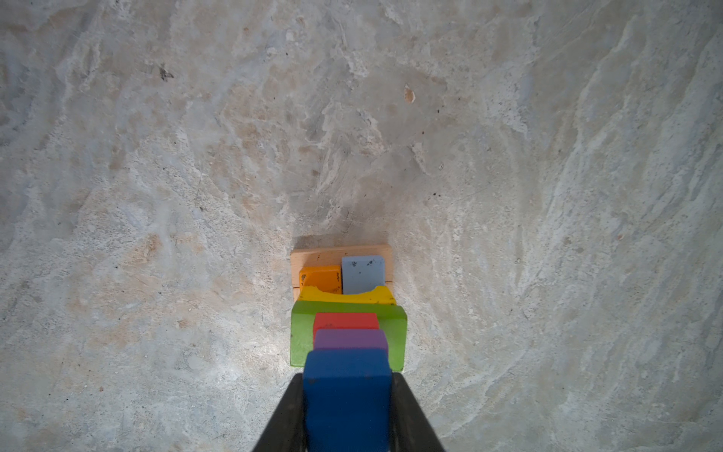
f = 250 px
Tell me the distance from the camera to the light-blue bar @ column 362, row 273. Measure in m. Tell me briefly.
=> It's 0.173 m away.
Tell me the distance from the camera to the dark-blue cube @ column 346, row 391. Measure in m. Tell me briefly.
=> It's 0.087 m away.
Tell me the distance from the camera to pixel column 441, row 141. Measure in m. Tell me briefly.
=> It's 0.192 m away.
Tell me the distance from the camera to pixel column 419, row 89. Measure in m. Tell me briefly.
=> It's 0.187 m away.
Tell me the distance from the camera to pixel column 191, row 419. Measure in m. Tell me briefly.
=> It's 0.213 m away.
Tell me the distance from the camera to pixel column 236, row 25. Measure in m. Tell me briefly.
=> It's 0.178 m away.
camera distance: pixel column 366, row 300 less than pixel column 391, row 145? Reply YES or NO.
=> YES
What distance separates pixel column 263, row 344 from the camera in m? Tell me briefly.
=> It's 0.207 m away.
